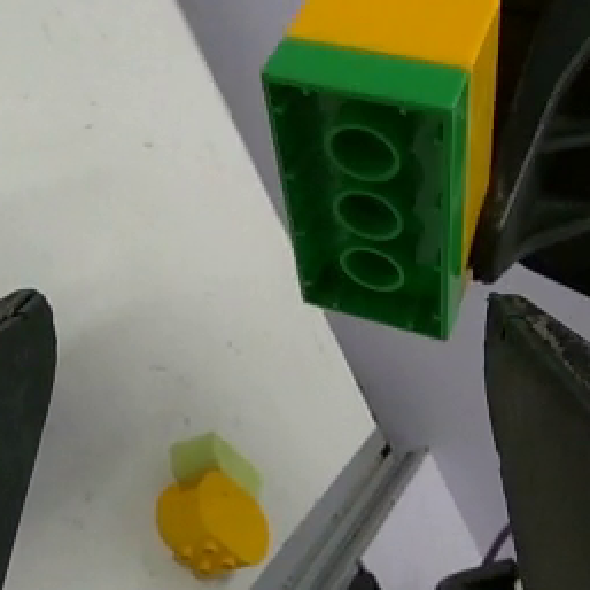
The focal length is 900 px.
Input: A gripper starting at the camera moves straight at a fixed speed. Which of the green brick located at (368, 127) or the yellow studded plastic brick located at (210, 522) takes more time to reach?
Output: the yellow studded plastic brick
Input: If a flashlight at the yellow studded plastic brick located at (210, 522) were aimed straight at the green brick located at (368, 127), which way across the photo would its beam point, left or right?
Output: right
Input: Is it accurate to tell a viewer of this photo that the yellow studded plastic brick located at (210, 522) sits on the right side of the green brick located at (368, 127)?
Output: no
Input: Scanning this photo from top to bottom, which do you reach first, the yellow studded plastic brick located at (210, 522) or the green brick located at (368, 127)?
Output: the green brick
